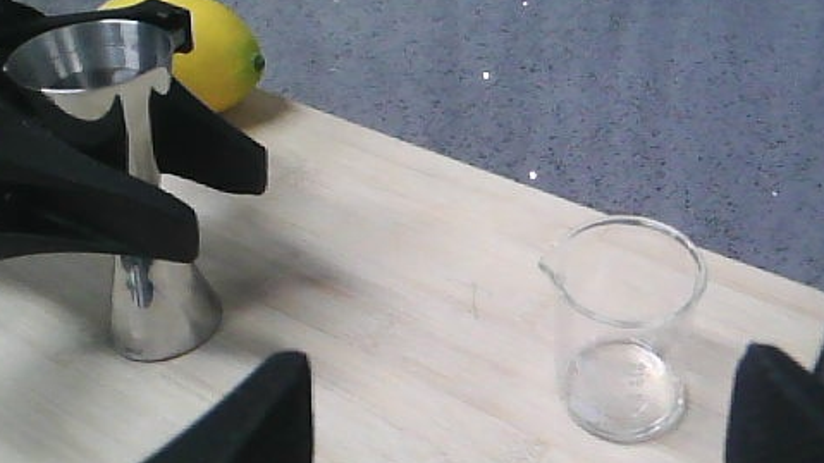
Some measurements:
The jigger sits 29 cm from the camera.
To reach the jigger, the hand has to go left.
